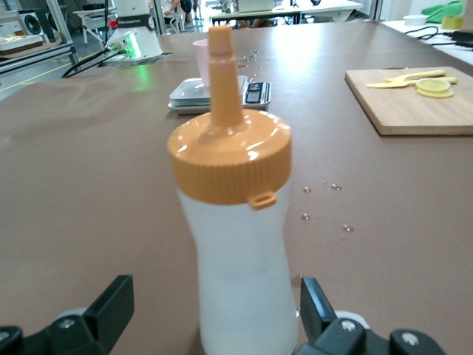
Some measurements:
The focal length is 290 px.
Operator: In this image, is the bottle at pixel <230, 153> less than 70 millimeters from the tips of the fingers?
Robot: Nope.
